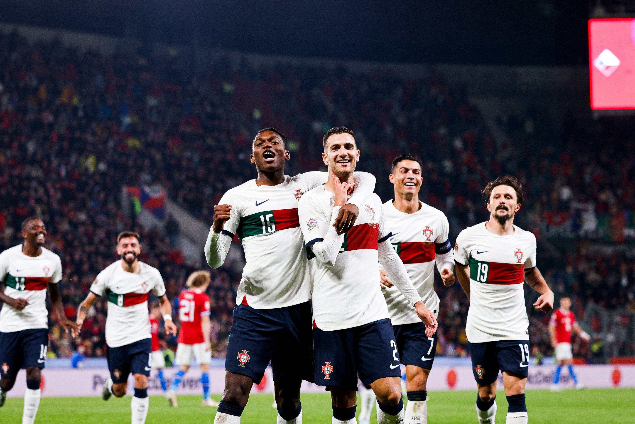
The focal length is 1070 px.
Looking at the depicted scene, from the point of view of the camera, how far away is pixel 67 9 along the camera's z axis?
40.1 metres

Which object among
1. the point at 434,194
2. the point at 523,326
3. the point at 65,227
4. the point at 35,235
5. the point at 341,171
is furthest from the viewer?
the point at 434,194

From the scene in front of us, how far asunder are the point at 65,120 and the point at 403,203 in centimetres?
2733

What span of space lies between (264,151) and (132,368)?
268 inches

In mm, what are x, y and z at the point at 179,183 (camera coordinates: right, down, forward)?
(-4707, -956, 36709)

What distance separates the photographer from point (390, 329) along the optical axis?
797 cm

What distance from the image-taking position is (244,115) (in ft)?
139

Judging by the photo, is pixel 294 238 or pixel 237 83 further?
pixel 237 83

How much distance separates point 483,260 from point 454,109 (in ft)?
119

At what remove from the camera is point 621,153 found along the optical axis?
4465cm

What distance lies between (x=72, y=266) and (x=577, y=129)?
79.1 feet

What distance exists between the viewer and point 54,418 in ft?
58.6

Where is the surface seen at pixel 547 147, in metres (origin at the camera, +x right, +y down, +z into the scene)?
(9.79, -2.74, 45.76)

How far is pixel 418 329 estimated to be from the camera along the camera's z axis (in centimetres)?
1030

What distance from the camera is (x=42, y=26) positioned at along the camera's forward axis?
4034 cm

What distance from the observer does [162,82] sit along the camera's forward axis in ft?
132

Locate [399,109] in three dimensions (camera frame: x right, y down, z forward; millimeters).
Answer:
(3405, -4279, 44784)

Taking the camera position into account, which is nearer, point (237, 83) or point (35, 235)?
point (35, 235)

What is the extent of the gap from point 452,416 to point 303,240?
11612 mm

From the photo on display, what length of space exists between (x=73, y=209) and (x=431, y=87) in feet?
61.6

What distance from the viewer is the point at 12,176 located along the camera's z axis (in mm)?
32700

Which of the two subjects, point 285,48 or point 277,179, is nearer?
point 277,179

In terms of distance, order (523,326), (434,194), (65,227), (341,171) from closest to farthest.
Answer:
(341,171), (523,326), (65,227), (434,194)
